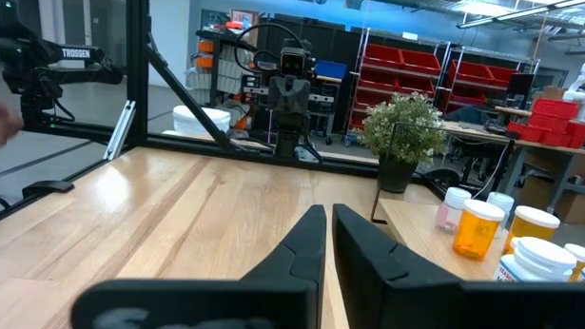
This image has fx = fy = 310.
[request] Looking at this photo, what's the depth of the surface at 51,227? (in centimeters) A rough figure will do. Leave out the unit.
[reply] 40
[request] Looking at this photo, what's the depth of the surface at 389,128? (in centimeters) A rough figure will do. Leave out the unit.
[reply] 62
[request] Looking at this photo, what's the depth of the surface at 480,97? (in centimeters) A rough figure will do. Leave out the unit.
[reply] 394
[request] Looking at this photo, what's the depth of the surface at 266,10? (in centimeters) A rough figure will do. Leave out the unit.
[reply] 419
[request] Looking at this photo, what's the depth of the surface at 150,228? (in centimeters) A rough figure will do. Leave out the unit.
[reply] 43
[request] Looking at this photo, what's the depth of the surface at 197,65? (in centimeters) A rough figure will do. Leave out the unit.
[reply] 278
